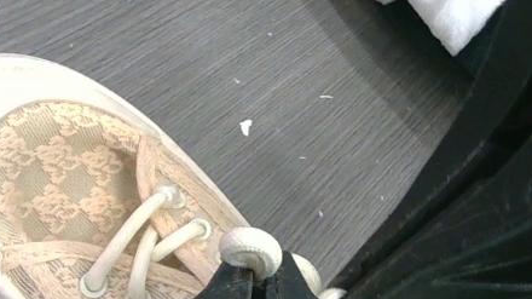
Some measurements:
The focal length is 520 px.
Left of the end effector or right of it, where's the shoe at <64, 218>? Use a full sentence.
To line up with the shoe at <64, 218>, the gripper must shift left.
